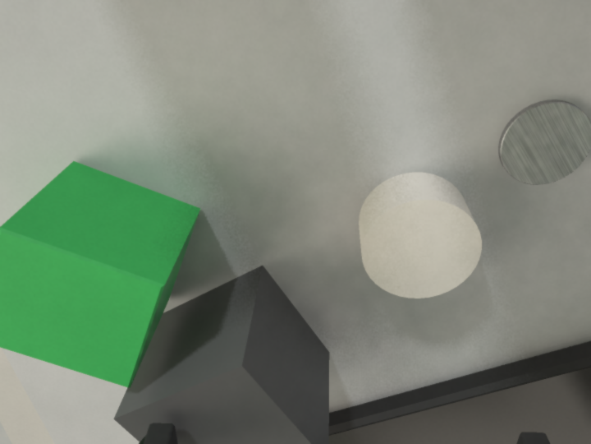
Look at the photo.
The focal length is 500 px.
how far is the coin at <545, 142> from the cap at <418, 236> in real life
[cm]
3.5 cm
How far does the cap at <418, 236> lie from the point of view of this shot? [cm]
11.2 cm
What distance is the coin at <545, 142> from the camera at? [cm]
11.2 cm
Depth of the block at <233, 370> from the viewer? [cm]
10.6 cm
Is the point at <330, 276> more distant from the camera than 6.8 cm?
yes
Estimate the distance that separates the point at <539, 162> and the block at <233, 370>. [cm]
8.3 cm
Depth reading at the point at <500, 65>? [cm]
10.6 cm
